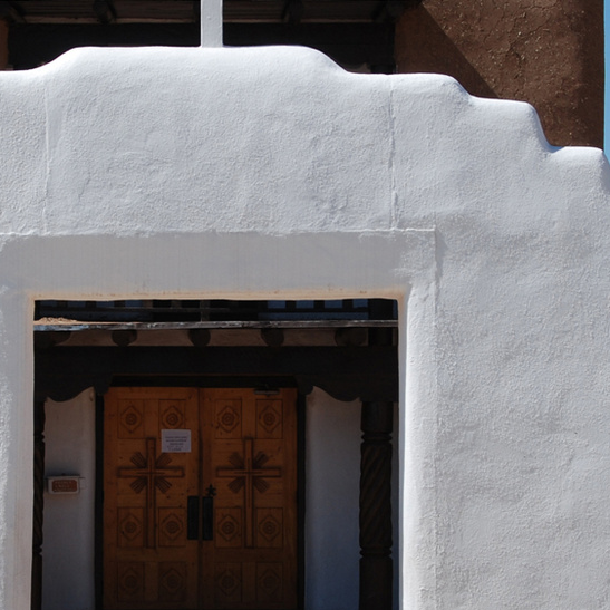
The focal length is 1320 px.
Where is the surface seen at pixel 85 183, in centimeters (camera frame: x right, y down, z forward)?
(-94, -52, 563)

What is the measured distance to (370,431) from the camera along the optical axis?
1259 cm

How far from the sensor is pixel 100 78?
18.6ft

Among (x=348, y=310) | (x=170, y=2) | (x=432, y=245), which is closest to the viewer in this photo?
(x=432, y=245)

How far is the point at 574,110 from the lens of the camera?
34.7 ft

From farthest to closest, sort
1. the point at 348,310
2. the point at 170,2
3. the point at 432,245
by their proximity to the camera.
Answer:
the point at 348,310 → the point at 170,2 → the point at 432,245

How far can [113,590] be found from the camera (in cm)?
1335

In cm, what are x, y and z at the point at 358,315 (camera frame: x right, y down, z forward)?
(50, 9, 1244)

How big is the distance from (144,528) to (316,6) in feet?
18.6

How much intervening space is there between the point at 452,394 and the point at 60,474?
8170 millimetres

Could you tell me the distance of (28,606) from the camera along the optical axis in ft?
18.9

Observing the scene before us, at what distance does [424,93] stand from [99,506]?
8.57m

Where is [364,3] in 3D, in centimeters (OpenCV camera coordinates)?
(47, -240, 1050)

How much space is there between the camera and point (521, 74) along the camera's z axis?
10.6 metres

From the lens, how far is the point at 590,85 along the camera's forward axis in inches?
419

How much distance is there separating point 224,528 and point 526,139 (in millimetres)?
8435

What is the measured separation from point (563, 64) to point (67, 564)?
6.81 m

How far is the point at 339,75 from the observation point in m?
5.75

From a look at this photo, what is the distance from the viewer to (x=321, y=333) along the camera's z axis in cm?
1268

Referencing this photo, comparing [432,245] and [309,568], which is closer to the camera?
[432,245]

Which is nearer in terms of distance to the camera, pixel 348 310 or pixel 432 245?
pixel 432 245

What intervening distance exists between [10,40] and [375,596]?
6051 millimetres

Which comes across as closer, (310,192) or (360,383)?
(310,192)
